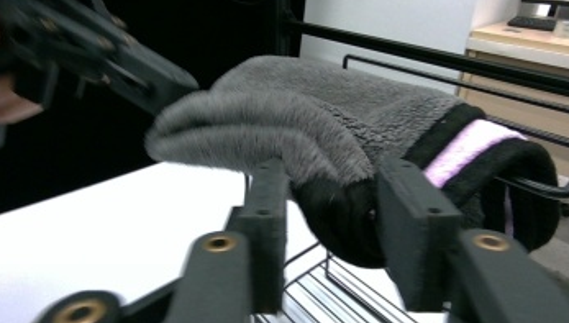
> Is the gap between the camera and point <187, 225> smaller than 68 cm?
yes
> How much distance separates the camera from point <215, 253>? Roughly is fine.
around 7 cm
> What's the z-distance of point <72, 241> from the camera? Roughly is fine.
around 48 cm
> Camera-wise, point <474, 299> or point <556, 15>, which is closer?
point <474, 299>
> Is the camera closer to point <154, 99> than to point <332, 299>?
yes
